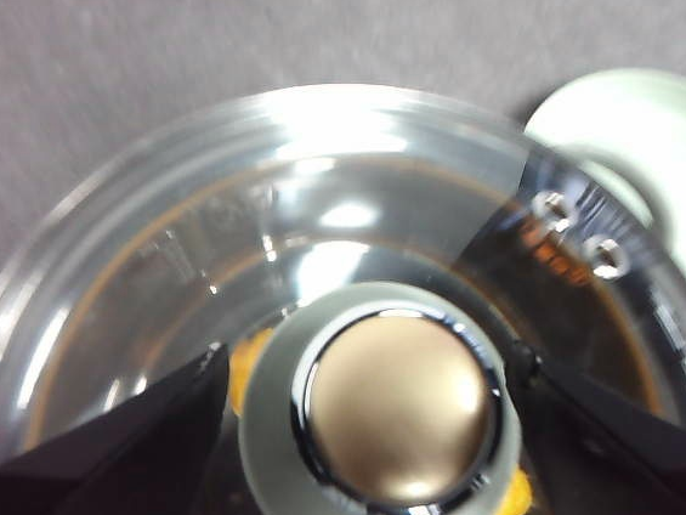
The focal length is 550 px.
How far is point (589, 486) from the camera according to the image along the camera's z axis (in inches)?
3.74

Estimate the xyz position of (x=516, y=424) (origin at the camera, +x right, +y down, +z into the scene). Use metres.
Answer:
(0.042, 0.040, 0.131)

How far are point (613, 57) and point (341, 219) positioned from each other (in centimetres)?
28.9

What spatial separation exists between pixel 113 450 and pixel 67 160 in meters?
0.304

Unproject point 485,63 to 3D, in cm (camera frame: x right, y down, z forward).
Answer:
(10.3, -14.0, 39.3)

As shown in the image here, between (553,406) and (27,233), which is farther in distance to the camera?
(27,233)

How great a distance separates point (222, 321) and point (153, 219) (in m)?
0.060

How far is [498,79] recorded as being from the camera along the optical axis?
38.9 cm

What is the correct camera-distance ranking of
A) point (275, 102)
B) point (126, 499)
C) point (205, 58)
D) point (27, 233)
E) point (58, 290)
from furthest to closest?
point (205, 58) > point (27, 233) > point (275, 102) > point (58, 290) > point (126, 499)

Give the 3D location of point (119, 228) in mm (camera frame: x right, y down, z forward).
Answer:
(-78, -10, 198)

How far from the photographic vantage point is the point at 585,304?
8.08 inches

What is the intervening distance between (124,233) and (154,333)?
46 millimetres

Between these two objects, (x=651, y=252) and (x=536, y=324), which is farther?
(x=536, y=324)

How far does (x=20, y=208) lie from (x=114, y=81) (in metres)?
0.101

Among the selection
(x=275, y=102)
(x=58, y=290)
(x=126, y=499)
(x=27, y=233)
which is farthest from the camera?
(x=27, y=233)

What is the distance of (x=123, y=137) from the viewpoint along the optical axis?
353 millimetres

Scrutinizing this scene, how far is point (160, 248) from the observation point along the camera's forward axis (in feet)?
0.701

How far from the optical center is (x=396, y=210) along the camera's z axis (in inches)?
9.44

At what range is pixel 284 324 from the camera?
14.9 centimetres

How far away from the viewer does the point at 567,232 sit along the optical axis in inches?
8.06

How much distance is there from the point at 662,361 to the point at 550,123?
217mm

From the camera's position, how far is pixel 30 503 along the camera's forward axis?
6.9 centimetres

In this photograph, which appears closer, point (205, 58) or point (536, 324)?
point (536, 324)
